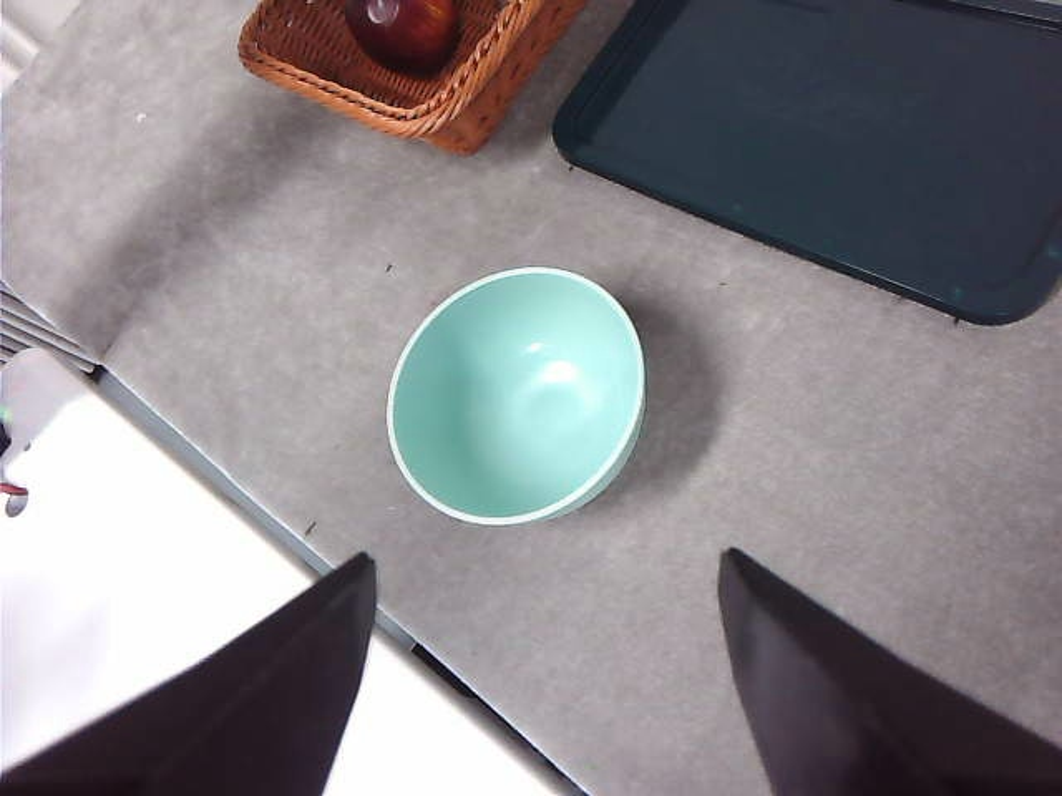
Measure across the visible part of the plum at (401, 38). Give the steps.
Real size: about 6.3 cm
Endpoints: (354, 38), (458, 38)
Size in the image = 458 - 354 = 104 px
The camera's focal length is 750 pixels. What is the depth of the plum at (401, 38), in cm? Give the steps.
Distance = focal length * real size / size in the image = 750 * 6.3 / 104 = 45.4 cm
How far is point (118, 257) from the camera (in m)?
0.536
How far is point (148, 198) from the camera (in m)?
0.548
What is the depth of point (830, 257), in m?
0.348
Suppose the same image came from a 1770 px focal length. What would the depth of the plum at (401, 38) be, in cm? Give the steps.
Distance = focal length * real size / size in the image = 1770 * 6.3 / 104 = 107.2 cm
